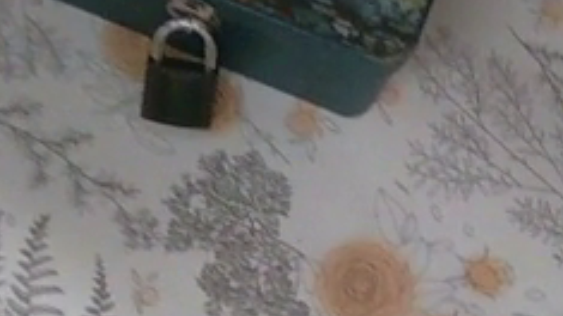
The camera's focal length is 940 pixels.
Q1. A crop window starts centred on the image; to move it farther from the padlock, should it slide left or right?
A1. right

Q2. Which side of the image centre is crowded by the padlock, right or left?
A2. left

